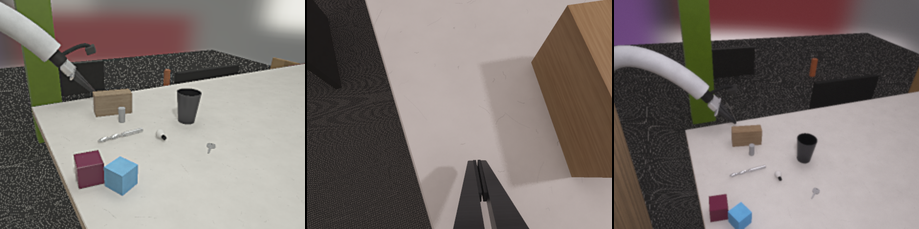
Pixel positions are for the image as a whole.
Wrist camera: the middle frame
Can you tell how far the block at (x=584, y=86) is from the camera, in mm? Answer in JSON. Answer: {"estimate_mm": 130}
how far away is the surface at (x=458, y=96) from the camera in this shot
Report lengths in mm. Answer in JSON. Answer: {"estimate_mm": 187}
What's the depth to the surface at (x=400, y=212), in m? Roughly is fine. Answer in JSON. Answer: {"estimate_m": 0.94}
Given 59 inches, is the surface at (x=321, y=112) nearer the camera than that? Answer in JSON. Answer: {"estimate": true}
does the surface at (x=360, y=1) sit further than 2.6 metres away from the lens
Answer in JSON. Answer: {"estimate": false}
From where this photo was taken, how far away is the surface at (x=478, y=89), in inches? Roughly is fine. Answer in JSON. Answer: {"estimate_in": 7}
